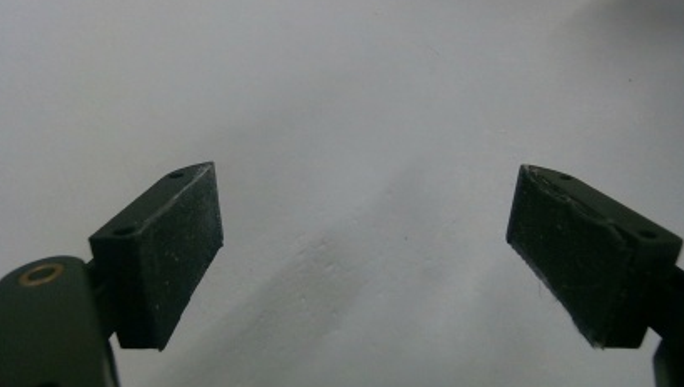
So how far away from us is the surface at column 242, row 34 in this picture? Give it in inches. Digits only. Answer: 7.9
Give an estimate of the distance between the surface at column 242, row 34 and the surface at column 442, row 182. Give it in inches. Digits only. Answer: 5.4
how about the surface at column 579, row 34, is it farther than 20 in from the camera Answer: no
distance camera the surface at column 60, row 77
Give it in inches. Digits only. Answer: 7.2
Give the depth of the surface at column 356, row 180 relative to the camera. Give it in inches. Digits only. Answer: 6.4
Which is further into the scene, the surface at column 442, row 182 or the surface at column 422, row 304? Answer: surface at column 442, row 182
